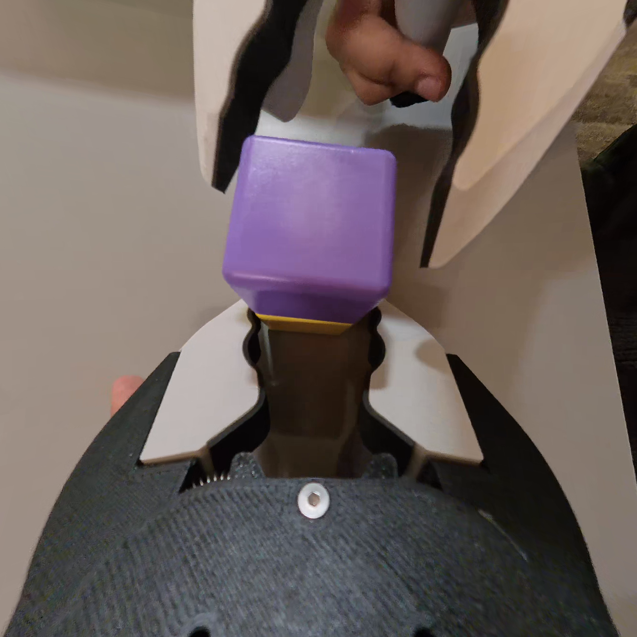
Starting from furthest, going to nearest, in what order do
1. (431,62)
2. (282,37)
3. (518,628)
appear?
(431,62) > (282,37) > (518,628)

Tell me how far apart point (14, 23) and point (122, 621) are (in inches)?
12.33

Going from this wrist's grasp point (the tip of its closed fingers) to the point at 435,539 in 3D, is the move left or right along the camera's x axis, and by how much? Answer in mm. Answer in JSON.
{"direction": "right", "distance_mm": 21}

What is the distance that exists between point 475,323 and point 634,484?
0.11m

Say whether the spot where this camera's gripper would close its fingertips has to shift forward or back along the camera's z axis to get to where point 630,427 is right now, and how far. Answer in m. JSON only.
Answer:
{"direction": "forward", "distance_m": 0.021}

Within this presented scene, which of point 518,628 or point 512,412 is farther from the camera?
point 512,412

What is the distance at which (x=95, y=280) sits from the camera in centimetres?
14.4

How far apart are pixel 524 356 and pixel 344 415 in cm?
10.6

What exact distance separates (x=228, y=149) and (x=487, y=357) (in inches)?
6.15

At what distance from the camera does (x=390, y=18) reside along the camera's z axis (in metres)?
0.12

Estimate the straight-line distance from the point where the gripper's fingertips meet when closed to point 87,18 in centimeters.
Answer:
24.0

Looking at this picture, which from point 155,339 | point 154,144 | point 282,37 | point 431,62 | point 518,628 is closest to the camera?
point 518,628

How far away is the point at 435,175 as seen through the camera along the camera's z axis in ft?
0.55

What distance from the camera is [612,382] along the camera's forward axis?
0.15 metres

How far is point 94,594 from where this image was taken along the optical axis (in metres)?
0.04

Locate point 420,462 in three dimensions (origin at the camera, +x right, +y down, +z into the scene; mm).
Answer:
(24, 34, 63)

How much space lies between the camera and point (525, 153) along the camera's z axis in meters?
0.06

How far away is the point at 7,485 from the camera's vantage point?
12.4cm

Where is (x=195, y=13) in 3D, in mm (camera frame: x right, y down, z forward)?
(-32, -79, 69)

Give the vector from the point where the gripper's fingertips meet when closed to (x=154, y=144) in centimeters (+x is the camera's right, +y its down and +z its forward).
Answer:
(-9.7, -9.5, 1.6)

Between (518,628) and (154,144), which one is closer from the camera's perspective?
(518,628)

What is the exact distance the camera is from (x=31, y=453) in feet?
0.42

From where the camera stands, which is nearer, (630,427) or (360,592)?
(360,592)

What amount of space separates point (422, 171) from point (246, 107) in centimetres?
12.9

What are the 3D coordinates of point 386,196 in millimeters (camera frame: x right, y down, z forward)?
(17, -31, 69)

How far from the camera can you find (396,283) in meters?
0.15
